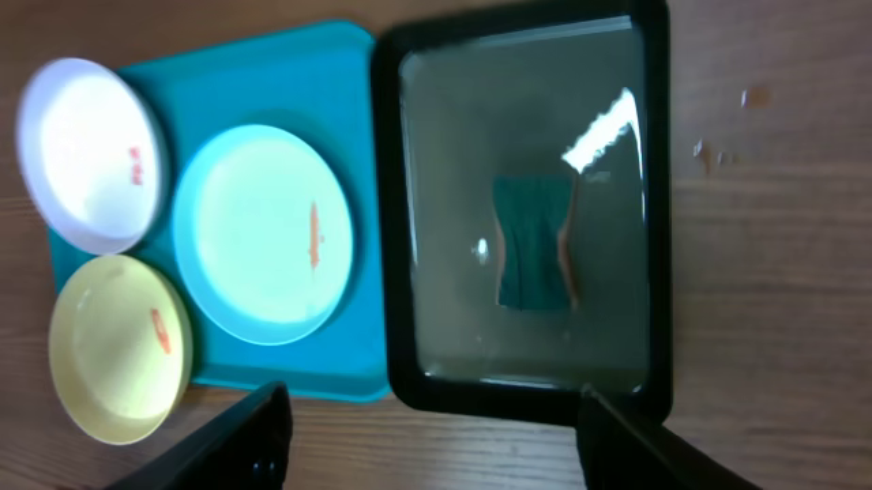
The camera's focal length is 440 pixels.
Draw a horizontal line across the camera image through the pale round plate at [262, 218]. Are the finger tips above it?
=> No.
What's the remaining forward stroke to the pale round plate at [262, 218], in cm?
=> 29.1 centimeters or so.
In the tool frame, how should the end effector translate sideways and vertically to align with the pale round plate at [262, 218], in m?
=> Move the gripper 0.152 meters left and 0.071 meters down.
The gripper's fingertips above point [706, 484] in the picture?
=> Yes.
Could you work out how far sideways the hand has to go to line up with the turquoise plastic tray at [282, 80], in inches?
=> 5.1 inches left, roughly.
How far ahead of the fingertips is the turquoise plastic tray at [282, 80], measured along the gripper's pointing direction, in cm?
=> Something like 32.5 centimeters.
